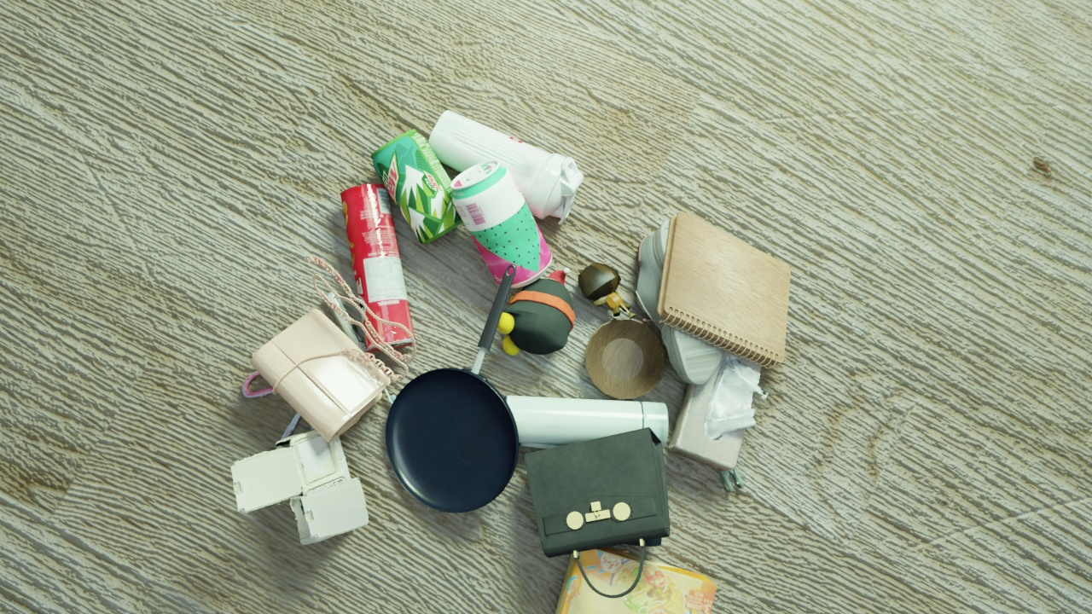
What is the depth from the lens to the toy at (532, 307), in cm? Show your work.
Edge pixels: (551, 272), (550, 353)
Actual size across the view ≈ 11.4 cm
Size in the image = √((551 − 550)² + (353 − 272)²) = 81 px
Focal length ≈ 780 px
Depth = focal length × actual size / size in the image = 780 × 11.4 / 81 = 109.8 cm
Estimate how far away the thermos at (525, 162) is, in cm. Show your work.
Edge pixels: (429, 137), (575, 195)
Actual size across the view ≈ 22.6 cm
Size in the image = √((575 − 429)² + (195 − 137)²) = 157 px
Depth = focal length × actual size / size in the image = 780 × 22.6 / 157 = 112.3 cm
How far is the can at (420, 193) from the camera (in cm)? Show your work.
Edge pixels: (391, 140), (448, 232)
Actual size across the view ≈ 15.2 cm
Size in the image = √((448 − 391)² + (232 − 140)²) = 108 px
Depth = focal length × actual size / size in the image = 780 × 15.2 / 108 = 109.8 cm
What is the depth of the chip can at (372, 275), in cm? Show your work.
Edge pixels: (363, 184), (390, 345)
Actual size across the view ≈ 23.1 cm
Size in the image = √((390 − 363)² + (345 − 184)²) = 163 px
Depth = focal length × actual size / size in the image = 780 × 23.1 / 163 = 110.5 cm
